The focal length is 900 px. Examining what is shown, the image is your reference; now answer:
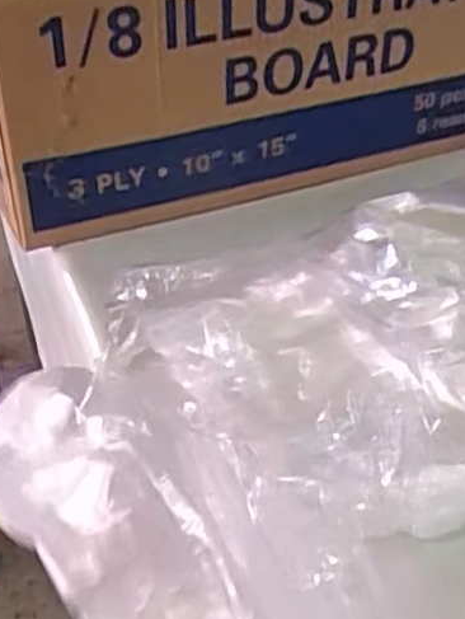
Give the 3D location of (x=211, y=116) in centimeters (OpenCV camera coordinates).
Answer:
(-1.7, -15.5, 72.2)

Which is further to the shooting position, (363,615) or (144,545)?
(363,615)

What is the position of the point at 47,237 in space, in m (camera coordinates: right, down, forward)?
(-0.149, -0.058, 0.723)

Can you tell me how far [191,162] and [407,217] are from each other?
0.608 feet

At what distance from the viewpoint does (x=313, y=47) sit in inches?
28.61

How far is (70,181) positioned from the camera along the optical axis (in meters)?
0.702

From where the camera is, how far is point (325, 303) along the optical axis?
2.012ft

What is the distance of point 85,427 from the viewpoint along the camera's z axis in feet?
1.412

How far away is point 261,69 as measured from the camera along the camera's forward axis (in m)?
0.715

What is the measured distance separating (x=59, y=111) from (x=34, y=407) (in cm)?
26.9

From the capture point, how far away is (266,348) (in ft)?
2.075

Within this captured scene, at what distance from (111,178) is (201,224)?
0.097 metres

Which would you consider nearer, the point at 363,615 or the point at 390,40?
the point at 363,615

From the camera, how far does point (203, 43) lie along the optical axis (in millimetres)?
680

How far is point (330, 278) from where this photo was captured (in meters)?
0.603

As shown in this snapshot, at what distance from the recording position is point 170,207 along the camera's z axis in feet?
2.473

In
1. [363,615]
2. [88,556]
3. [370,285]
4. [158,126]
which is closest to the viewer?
[88,556]

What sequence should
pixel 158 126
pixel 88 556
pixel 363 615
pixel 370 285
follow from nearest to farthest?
pixel 88 556 < pixel 363 615 < pixel 370 285 < pixel 158 126

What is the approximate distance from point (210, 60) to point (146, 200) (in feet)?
0.415

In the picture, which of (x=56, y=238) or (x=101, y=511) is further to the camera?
(x=56, y=238)

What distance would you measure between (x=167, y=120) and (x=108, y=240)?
11.4cm

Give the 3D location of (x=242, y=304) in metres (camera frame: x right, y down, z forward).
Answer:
(0.007, -0.004, 0.621)

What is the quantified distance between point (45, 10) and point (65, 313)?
28.1 cm
